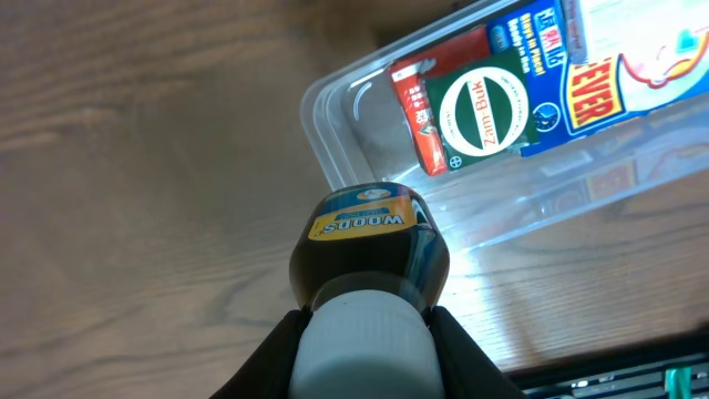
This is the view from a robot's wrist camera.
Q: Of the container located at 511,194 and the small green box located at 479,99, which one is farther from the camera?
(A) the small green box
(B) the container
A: B
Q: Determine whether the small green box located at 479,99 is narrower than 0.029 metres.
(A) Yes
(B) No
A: B
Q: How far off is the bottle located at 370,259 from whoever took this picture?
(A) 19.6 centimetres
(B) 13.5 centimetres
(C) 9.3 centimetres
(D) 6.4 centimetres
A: C
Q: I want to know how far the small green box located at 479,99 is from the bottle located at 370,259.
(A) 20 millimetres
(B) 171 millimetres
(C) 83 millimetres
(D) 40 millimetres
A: B
